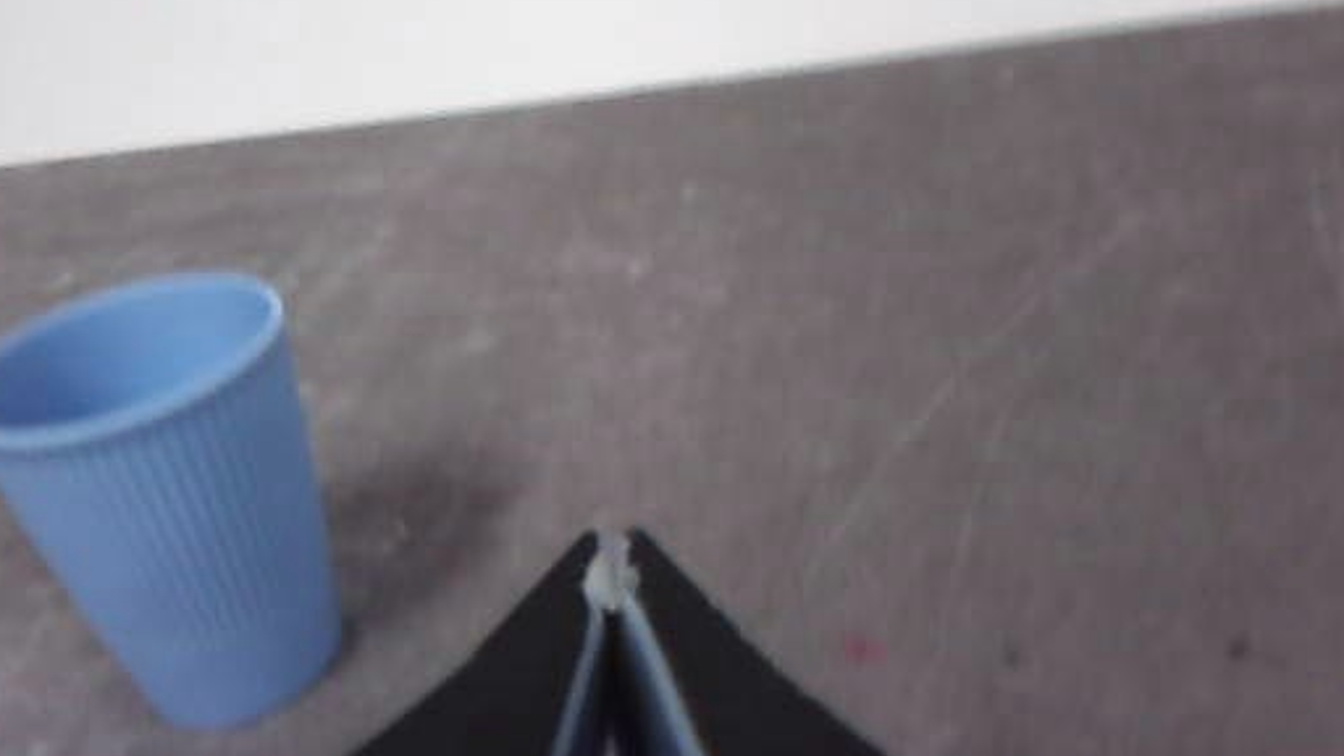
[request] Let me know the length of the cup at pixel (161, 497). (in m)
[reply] about 0.121 m
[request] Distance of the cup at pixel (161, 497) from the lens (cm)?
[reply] about 27.7 cm
